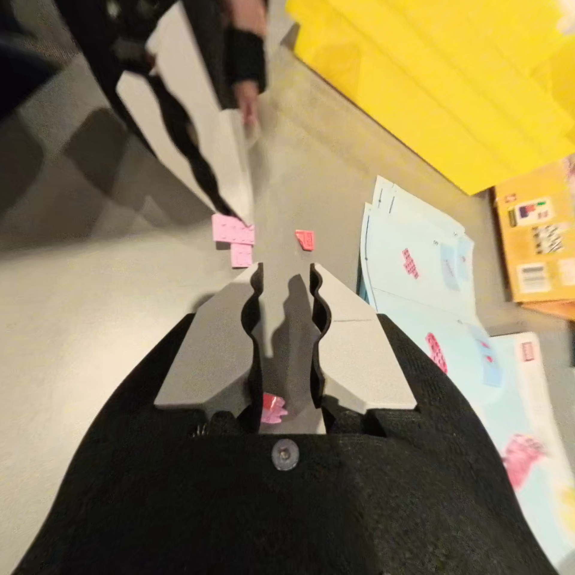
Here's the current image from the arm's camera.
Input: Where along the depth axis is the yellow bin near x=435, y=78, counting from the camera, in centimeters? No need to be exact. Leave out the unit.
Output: 22
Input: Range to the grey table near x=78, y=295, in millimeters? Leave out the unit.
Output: 137
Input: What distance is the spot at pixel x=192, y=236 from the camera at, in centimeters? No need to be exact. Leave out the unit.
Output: 17
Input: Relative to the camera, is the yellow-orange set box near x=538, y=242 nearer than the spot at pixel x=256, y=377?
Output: nope
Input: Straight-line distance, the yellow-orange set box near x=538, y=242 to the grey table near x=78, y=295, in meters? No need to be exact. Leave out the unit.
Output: 0.43
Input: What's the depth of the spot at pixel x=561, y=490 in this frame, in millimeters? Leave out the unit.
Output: 239
